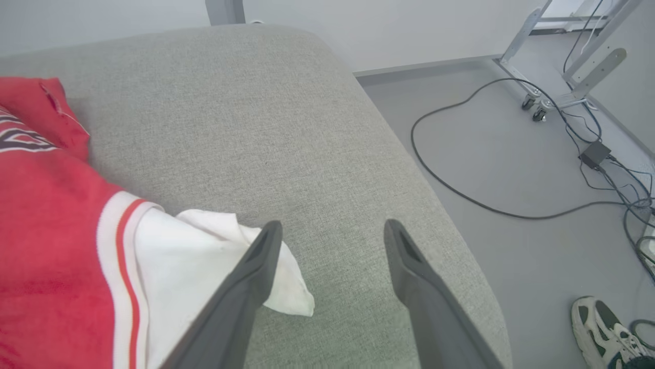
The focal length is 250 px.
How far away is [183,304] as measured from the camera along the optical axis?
0.126 m

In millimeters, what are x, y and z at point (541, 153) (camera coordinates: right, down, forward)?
(639, -90, 731)

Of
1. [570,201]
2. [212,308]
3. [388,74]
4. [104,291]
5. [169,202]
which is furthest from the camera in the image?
[388,74]

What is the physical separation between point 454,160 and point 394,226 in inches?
27.13

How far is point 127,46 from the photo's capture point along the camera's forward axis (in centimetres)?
27.8

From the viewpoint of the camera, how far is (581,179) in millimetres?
693

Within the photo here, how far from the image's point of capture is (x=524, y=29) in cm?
81.1

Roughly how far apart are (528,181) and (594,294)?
29.6 centimetres

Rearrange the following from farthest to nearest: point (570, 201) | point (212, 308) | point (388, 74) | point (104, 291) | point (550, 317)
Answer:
1. point (388, 74)
2. point (570, 201)
3. point (550, 317)
4. point (104, 291)
5. point (212, 308)

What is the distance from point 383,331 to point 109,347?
14.8 cm

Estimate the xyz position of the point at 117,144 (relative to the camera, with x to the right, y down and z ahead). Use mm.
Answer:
(-166, -31, 197)

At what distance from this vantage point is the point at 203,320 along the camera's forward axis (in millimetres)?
60

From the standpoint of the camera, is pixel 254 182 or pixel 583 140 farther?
pixel 583 140

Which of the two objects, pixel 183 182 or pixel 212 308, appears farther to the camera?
pixel 183 182

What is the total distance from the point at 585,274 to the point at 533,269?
5.22 inches

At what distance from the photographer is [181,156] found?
19.7cm

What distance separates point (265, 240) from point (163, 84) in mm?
236

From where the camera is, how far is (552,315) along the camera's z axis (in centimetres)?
49.8

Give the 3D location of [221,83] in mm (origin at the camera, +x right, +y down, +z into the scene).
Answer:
(-105, -100, 251)

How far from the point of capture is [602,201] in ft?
2.159

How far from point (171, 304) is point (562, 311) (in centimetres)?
71.6

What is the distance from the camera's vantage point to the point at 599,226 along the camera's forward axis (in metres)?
0.618

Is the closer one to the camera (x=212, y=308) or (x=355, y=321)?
(x=212, y=308)
